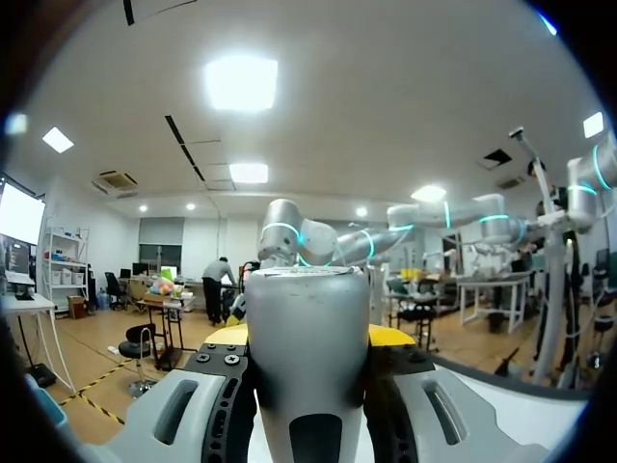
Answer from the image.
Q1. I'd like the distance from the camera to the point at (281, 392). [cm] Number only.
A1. 6.5

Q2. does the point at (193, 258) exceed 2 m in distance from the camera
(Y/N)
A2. Y

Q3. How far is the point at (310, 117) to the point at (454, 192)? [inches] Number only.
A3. 149.6

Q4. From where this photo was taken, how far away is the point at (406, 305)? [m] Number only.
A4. 3.049

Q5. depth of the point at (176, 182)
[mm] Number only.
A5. 3015

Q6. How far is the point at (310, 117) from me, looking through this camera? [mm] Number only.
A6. 1932

